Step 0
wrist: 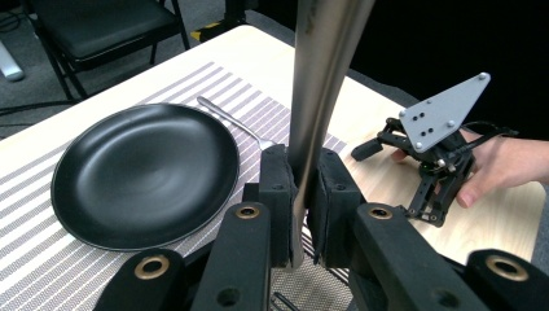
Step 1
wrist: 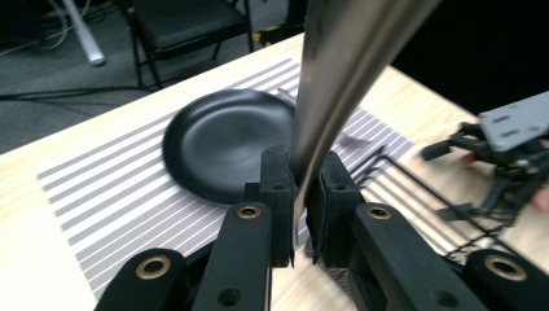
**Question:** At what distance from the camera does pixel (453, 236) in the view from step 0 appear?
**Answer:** 34.0 centimeters.

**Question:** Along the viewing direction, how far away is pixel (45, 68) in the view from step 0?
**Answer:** 139.0 centimeters.

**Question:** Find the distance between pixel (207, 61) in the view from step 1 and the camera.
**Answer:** 154.1 centimeters.

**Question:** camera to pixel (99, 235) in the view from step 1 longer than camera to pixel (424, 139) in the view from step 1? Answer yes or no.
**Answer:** No.

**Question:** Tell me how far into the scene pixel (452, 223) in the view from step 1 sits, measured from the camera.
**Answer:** 35.7 centimeters.

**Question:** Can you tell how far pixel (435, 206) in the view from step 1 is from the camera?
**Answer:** 37.1 centimeters.

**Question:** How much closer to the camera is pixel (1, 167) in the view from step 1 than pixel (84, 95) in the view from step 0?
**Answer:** 57.1 centimeters.

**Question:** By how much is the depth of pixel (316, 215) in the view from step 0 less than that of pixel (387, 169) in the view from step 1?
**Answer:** 31.7 centimeters.

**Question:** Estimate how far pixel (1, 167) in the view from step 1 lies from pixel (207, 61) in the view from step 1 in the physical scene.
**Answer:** 128.9 centimeters.

